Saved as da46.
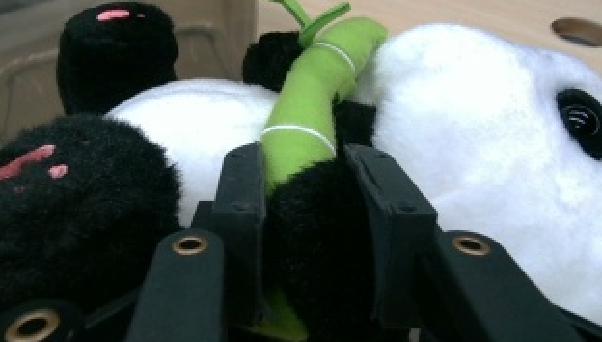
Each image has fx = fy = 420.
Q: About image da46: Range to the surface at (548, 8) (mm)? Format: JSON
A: {"value_mm": 406}
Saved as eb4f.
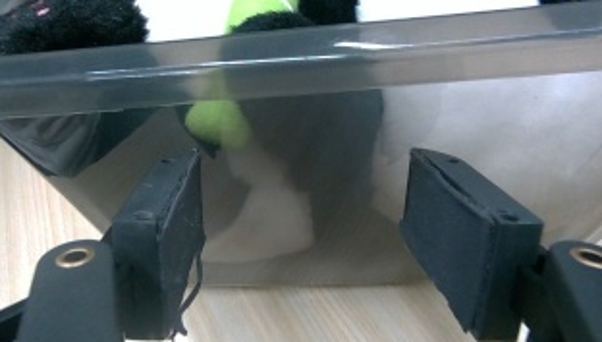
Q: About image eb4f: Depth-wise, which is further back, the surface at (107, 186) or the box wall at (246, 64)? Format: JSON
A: {"value": "surface at (107, 186)"}
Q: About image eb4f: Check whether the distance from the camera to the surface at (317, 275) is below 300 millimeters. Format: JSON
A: {"value": true}
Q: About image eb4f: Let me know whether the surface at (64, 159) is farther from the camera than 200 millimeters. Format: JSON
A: {"value": false}
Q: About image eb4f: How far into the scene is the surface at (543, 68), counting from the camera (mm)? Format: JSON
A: {"value_mm": 82}
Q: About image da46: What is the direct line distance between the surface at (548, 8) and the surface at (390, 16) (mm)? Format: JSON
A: {"value_mm": 151}
